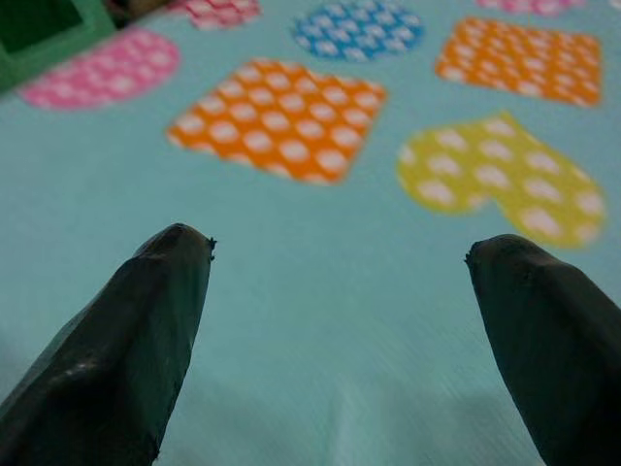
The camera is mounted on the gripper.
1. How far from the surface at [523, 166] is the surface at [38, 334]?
About 30.1 centimetres apart.
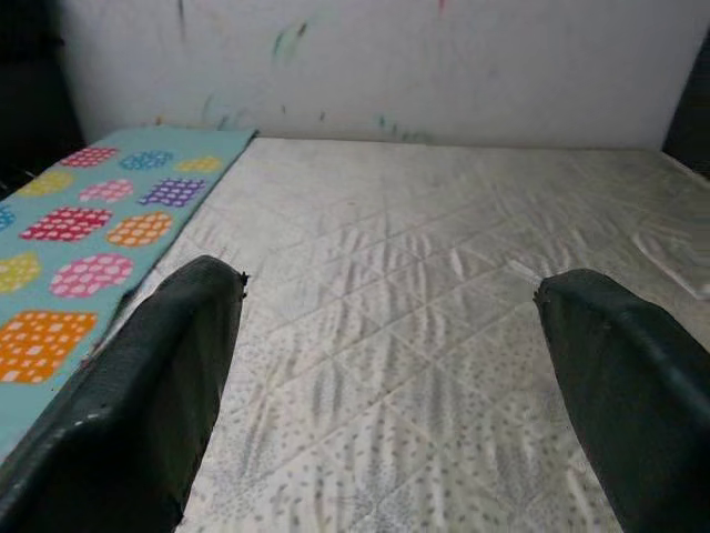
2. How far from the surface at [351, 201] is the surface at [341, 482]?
About 67.6 centimetres apart.
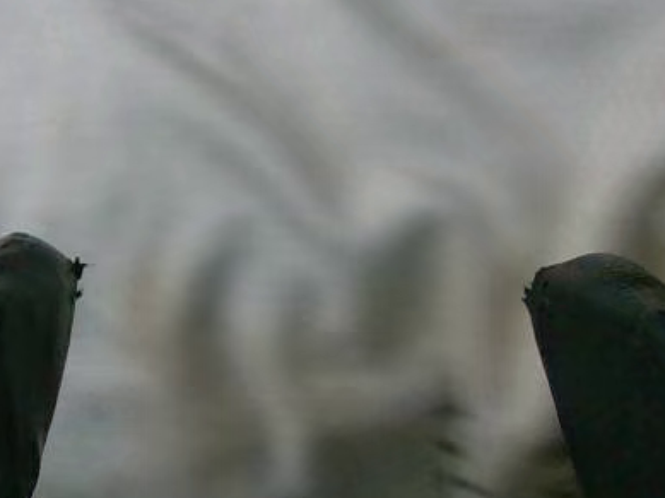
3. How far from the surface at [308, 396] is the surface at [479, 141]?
About 5.4 centimetres apart.
